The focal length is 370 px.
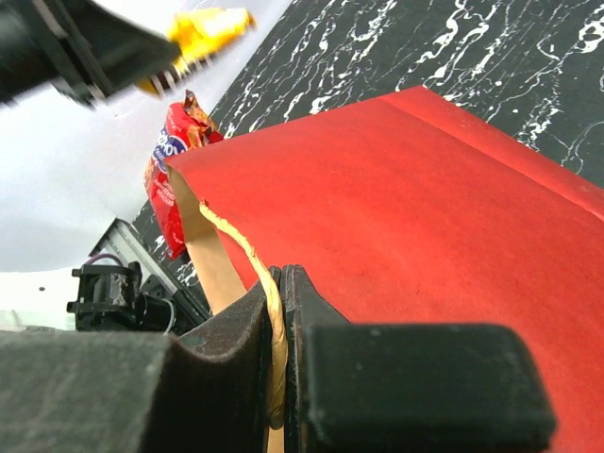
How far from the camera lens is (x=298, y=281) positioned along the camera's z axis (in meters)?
0.112

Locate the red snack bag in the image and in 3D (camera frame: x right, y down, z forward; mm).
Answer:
[164, 200], at (-218, -47, 584)

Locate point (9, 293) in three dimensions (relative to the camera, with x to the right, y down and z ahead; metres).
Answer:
(-0.325, 0.071, 0.408)

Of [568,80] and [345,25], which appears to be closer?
[568,80]

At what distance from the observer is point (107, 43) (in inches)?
10.87

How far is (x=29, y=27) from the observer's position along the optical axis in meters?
0.229

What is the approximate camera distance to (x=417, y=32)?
0.539 metres

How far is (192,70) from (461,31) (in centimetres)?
37.6

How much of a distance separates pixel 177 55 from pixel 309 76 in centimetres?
35.2

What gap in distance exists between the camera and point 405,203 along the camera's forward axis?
245 mm

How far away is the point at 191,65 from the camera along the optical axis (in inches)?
12.93

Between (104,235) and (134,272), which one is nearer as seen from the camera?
(134,272)

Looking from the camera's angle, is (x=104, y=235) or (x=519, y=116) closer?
(x=519, y=116)

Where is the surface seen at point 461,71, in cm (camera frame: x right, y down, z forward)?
(20.3, -20.2, 46.9)

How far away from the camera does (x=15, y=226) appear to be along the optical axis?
645mm

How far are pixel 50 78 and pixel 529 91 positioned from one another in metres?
0.459

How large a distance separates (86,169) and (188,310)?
349 mm

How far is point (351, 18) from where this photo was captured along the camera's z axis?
63.6 centimetres
